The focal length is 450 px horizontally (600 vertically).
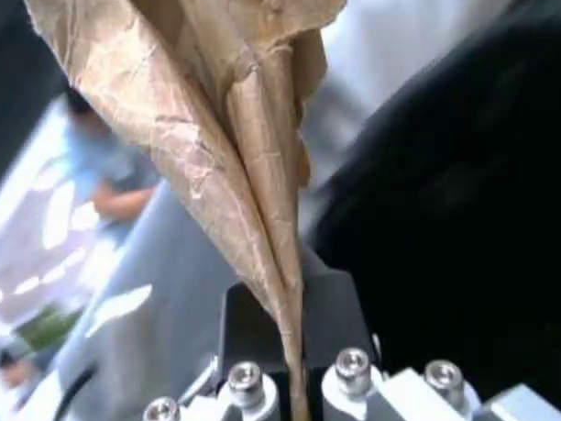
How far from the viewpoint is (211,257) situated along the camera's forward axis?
0.534m

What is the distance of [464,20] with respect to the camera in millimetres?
582

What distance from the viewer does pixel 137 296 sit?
0.516 metres

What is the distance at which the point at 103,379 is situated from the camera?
49.8 centimetres

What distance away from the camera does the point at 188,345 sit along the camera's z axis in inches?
20.59

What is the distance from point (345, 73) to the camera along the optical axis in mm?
551
